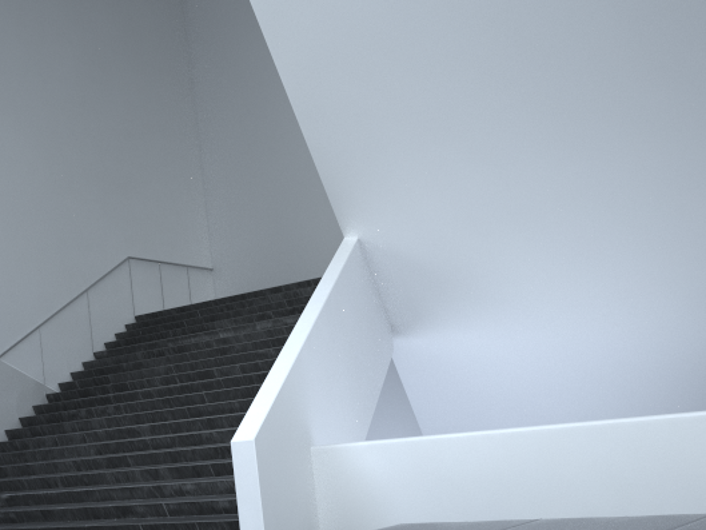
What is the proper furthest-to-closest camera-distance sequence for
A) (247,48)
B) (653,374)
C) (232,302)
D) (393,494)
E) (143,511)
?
1. (247,48)
2. (232,302)
3. (653,374)
4. (143,511)
5. (393,494)

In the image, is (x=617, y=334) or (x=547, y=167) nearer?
(x=547, y=167)

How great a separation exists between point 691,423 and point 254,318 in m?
9.61

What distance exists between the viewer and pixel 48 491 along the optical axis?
14011 millimetres

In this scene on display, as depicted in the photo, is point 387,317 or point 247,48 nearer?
point 387,317

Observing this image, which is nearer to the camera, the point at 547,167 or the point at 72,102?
the point at 547,167

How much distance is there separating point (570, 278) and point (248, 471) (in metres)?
5.87

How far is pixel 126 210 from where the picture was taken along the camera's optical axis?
71.6ft

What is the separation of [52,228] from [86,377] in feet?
8.38

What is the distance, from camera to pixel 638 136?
1218cm

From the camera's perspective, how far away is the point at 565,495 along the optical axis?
10.4 metres

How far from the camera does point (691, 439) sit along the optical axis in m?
9.74

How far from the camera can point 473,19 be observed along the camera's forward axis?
39.0 feet

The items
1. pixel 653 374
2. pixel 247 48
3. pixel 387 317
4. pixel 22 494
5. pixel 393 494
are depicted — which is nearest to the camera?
pixel 393 494

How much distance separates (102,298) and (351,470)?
9.99m

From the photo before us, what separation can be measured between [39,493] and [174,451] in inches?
72.5

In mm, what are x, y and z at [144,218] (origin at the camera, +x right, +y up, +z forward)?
(-3987, 897, 22443)

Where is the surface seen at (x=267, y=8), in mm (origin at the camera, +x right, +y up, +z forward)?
(-950, 2836, 13116)

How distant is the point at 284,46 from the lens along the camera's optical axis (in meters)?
13.5

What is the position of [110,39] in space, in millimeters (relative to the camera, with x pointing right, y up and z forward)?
(-4619, 4295, 22281)

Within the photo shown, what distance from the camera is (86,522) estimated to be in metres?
12.9

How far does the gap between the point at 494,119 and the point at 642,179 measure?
5.44 ft

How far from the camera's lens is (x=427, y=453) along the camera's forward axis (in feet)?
36.8
